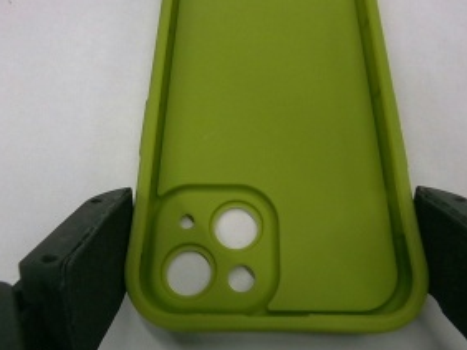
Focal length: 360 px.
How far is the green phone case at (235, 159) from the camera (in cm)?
9.2
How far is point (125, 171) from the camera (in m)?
0.105
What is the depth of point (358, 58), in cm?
11.1
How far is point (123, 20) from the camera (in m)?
0.138
